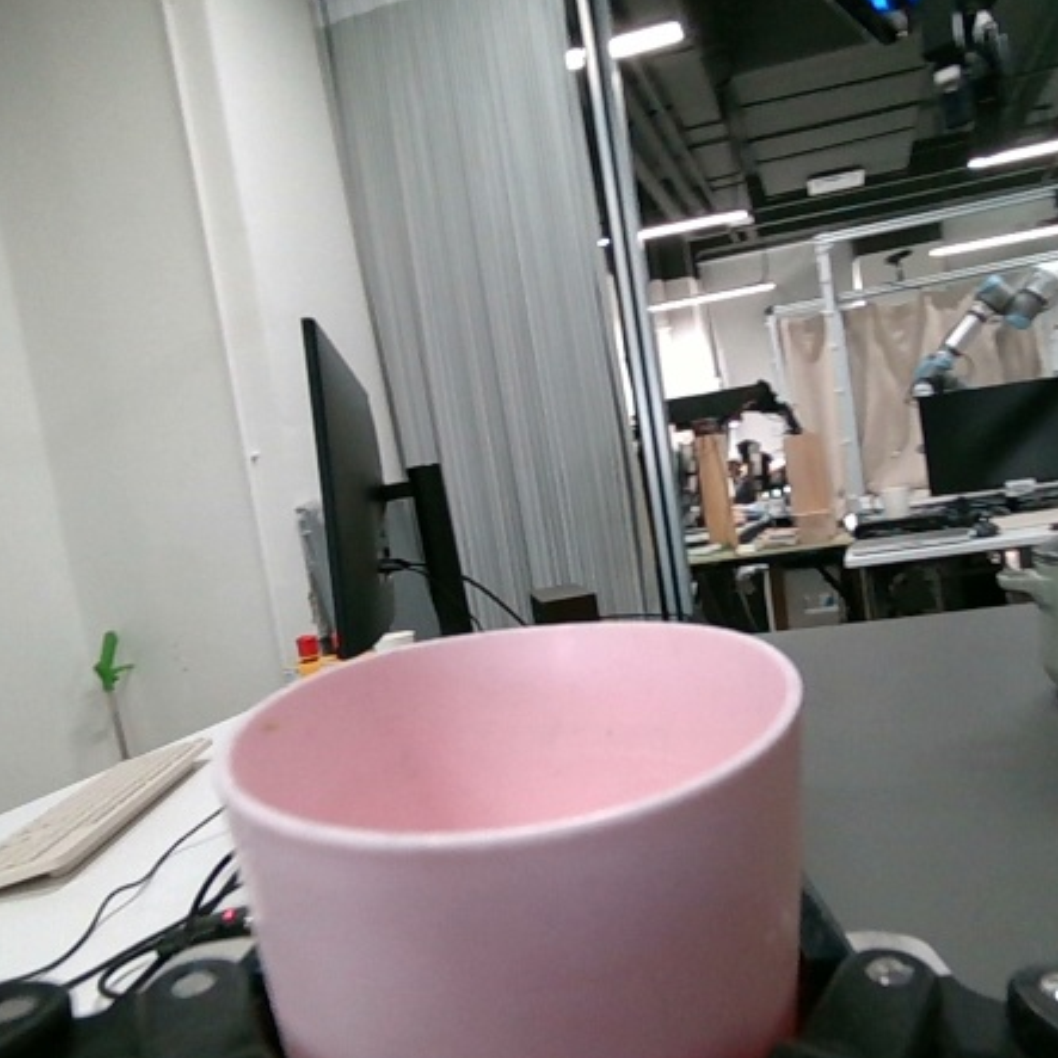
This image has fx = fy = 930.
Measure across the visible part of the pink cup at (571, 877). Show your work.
Actual span ≈ 5.7 cm
Edge pixels: (247, 877), (798, 877)
Span in pixels = 798 - 247 = 551 px
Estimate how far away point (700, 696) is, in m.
0.128
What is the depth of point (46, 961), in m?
0.647
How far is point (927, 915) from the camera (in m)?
0.512
